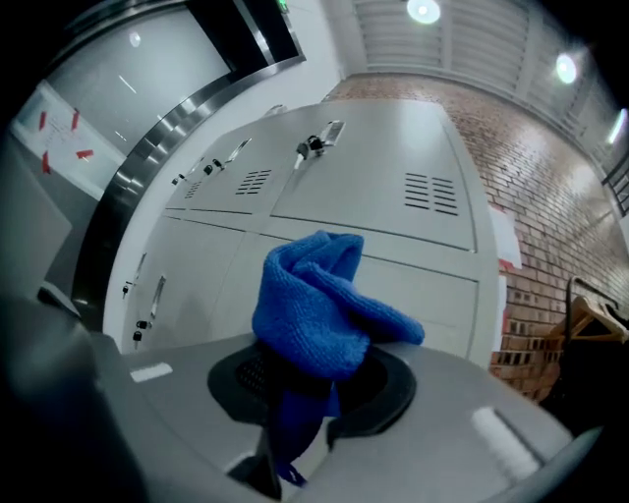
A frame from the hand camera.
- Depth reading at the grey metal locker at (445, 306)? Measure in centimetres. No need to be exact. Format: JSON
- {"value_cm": 10}
